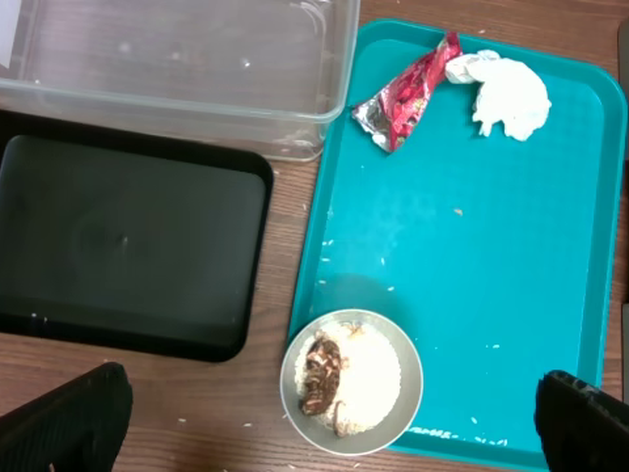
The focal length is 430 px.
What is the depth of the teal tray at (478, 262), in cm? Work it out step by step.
True size ≈ 30.7 cm
Edges: (309, 219), (612, 275)
Apparent size = √((612 - 309)² + (275 - 219)²) = 308 px
Depth = focal length × true size / apparent size = 430 × 30.7 / 308 = 42.9 cm
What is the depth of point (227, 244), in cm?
40.2
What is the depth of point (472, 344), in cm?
41.1
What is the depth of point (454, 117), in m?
0.44
